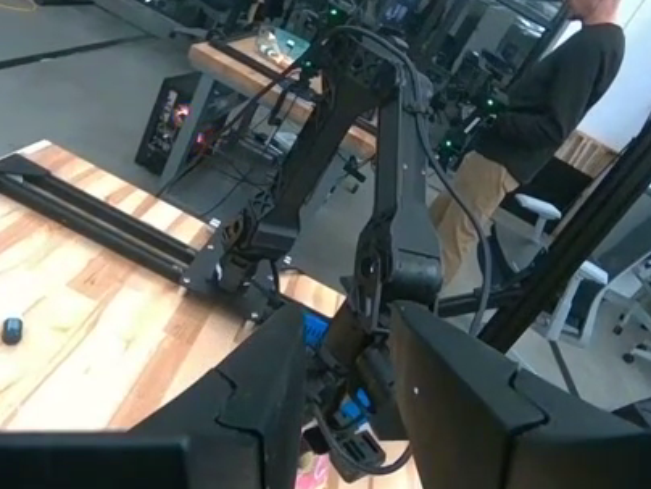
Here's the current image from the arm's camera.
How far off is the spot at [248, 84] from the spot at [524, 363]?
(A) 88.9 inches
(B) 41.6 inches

(A)

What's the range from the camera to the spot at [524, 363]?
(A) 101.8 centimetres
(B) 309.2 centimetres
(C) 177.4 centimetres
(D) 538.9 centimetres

(B)

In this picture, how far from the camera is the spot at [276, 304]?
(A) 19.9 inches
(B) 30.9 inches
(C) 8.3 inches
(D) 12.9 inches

(B)

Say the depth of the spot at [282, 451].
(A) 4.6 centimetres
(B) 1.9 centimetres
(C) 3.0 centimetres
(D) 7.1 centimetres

(D)

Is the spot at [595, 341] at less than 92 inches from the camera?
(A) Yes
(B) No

(B)

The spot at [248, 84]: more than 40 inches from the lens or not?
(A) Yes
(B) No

(A)

